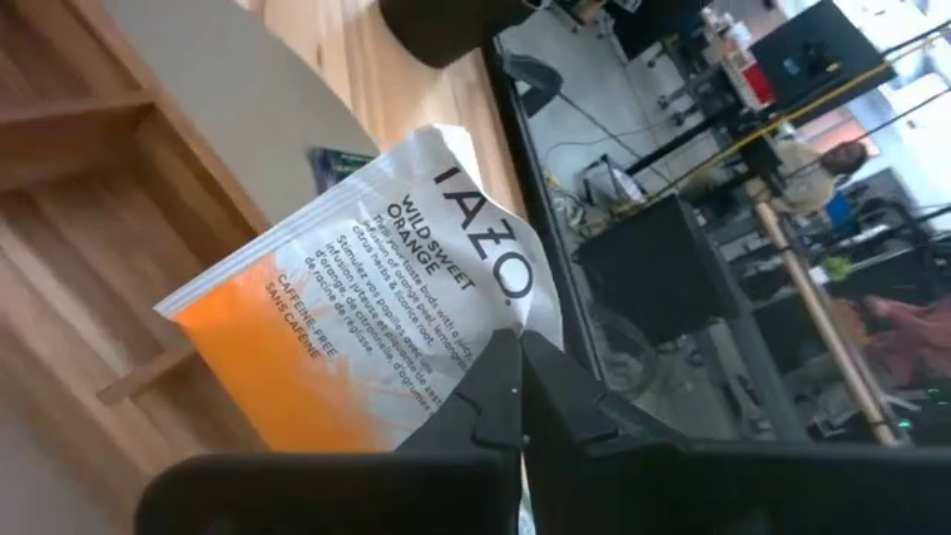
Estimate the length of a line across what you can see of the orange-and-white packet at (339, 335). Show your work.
Real span ~ 7.6 cm
Edges: (238, 403), (515, 219)
Apparent span = sqrt((515 - 238)**2 + (403 - 219)**2) = 333 px
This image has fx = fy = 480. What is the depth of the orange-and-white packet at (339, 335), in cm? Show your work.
Depth = focal length * real span / apparent span = 480 * 7.6 / 333 = 11.0 cm
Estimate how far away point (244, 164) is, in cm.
23.6
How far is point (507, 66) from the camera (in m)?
0.491
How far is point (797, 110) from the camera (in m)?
2.169
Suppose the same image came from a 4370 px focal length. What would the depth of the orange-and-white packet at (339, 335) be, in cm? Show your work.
Depth = focal length * real span / apparent span = 4370 * 7.6 / 333 = 99.7 cm
